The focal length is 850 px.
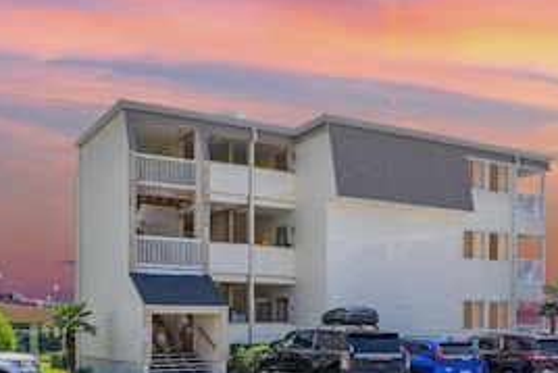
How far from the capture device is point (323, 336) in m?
20.2

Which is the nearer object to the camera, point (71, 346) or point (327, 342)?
point (327, 342)

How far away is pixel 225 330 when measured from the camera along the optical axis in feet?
88.7

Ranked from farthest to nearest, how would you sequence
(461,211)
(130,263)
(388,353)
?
1. (461,211)
2. (130,263)
3. (388,353)

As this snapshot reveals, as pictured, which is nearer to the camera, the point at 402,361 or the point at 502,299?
the point at 402,361

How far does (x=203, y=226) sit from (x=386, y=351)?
10861 millimetres

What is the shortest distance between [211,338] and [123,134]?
7.33 m

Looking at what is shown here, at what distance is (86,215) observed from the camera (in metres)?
32.7

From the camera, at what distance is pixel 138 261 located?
27.4m

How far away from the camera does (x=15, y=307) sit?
2173 inches

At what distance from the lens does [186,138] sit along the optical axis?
3067 cm

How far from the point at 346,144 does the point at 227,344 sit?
827 cm

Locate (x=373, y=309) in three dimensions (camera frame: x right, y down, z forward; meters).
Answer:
(3.32, 4.32, 29.83)

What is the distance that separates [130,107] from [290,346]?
10.3m

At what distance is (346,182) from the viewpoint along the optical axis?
29595 millimetres

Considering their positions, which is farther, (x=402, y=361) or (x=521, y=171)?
(x=521, y=171)

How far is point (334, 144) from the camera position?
2980cm

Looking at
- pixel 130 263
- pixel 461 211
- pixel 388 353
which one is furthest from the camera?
pixel 461 211

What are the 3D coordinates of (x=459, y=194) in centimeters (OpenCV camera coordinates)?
(690, 32, 3283)

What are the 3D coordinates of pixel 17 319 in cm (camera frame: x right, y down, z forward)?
(-1721, 877, 5499)

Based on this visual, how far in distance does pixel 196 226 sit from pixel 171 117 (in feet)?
12.3

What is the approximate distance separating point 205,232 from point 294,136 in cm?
540

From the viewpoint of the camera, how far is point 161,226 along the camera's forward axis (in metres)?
32.4
